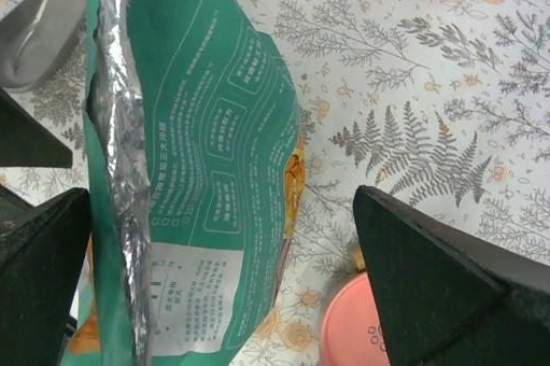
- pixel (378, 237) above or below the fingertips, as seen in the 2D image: below
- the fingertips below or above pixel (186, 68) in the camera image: below
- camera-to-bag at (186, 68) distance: 8.3 in
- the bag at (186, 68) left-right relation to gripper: left
